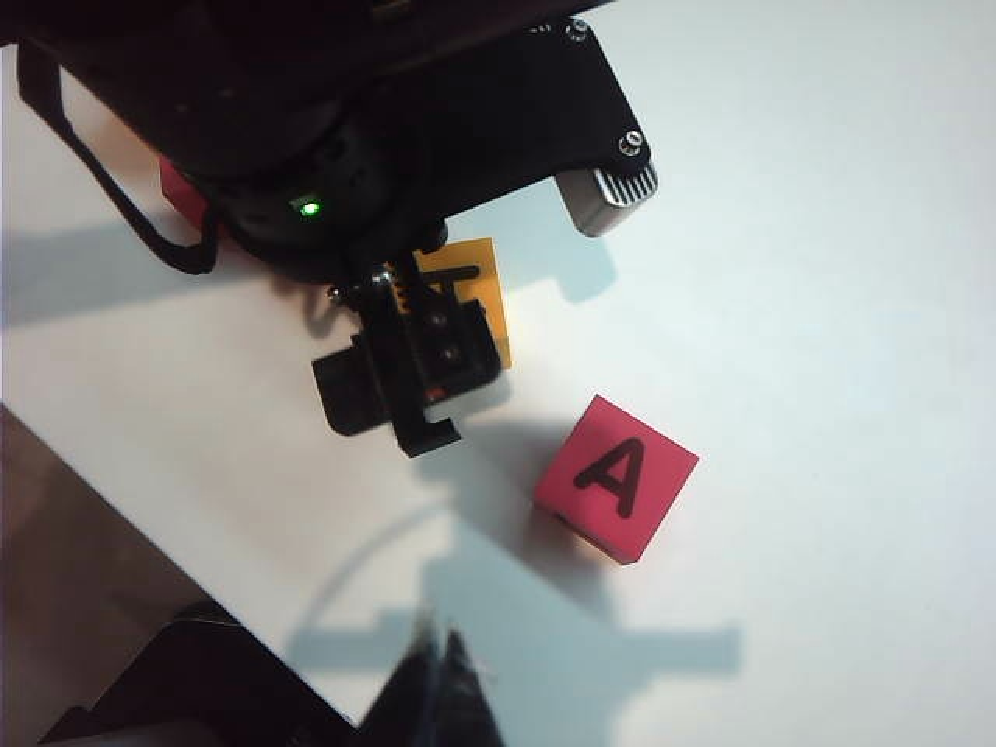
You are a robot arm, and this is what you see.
(1) In which direction, leftward or rightward from the camera, would a sideways sweep of the yellow block at [461, 260] bring it into contact with the red block at [617, 473]?
1) rightward
2) leftward
Solution: 1
(2) If a waterline drawn on the image rose steadily from its bottom edge, which of the red block at [617, 473] or the yellow block at [461, 260] would it reach first?
1) the yellow block
2) the red block
Solution: 2
(3) Suppose wrapping paper unrolled sideways across the frame reached the yellow block at [461, 260] first and the red block at [617, 473] second. Which edge, right or left, did it start at?
1) left
2) right
Solution: 1
